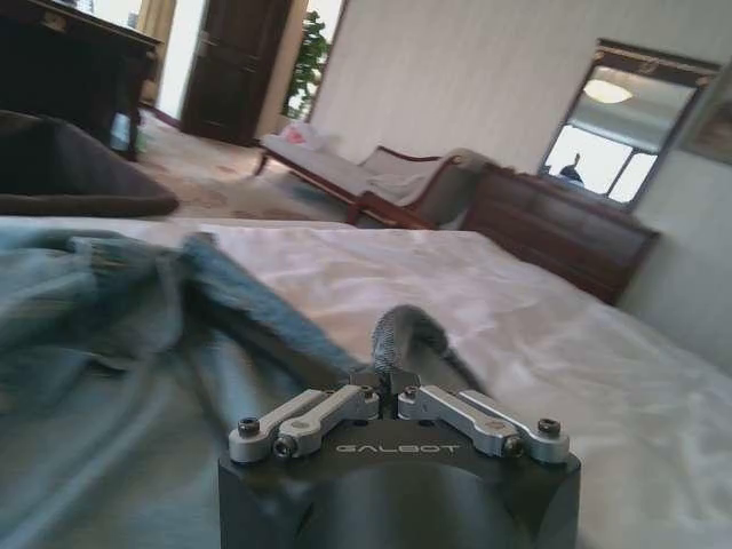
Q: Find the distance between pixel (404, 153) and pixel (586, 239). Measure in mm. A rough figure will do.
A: 1802 millimeters.
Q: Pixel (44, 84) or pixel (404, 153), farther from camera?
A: Pixel (404, 153).
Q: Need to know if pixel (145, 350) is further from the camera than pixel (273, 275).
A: No.
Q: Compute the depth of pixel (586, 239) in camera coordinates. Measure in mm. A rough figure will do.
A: 2824 millimeters.
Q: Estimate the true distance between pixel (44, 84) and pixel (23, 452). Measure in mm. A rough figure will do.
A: 3061 millimeters.
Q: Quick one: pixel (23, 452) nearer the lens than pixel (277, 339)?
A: Yes.
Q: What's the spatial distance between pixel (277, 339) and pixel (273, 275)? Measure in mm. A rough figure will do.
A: 237 millimeters.
